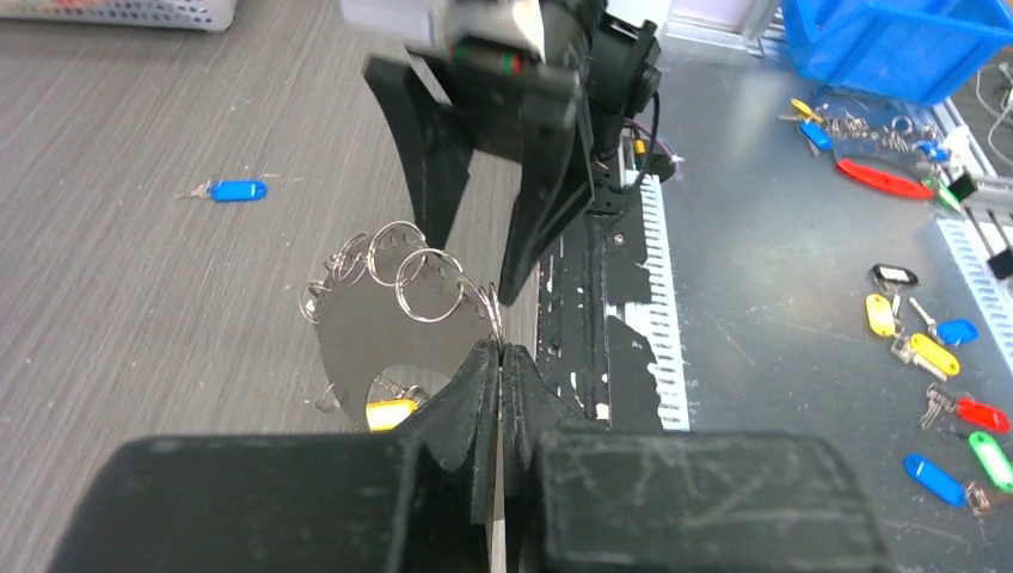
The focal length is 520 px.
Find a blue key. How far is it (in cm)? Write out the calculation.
Location: (247, 190)
Opposite edges: (208, 191), (266, 191)
Apparent size = 266 - 208 = 58 px
Physical size ~ 5.1 cm
Distance = focal length * physical size / apparent size = 520 * 5.1 / 58 = 45.7 cm
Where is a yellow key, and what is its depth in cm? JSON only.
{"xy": [926, 349], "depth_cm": 48.8}
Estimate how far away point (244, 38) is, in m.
0.595
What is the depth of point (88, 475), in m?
0.340
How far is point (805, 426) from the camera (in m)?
0.431
